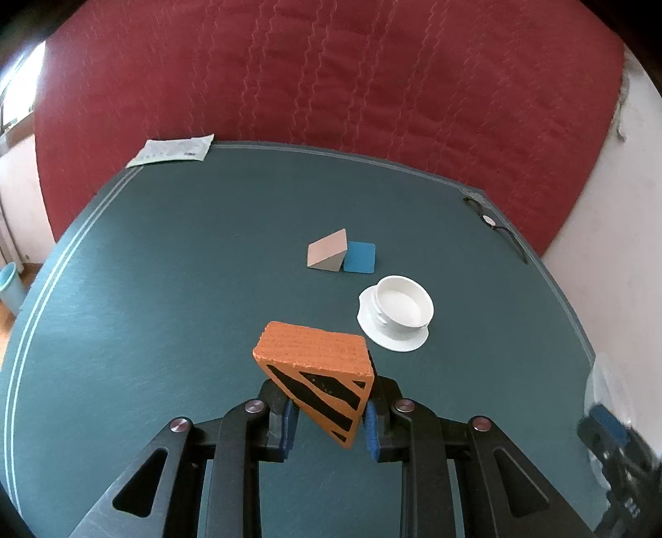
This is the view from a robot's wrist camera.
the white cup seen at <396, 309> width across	0.057 m
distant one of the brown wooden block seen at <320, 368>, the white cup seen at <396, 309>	The white cup
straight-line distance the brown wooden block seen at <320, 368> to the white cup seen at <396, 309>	0.123 m
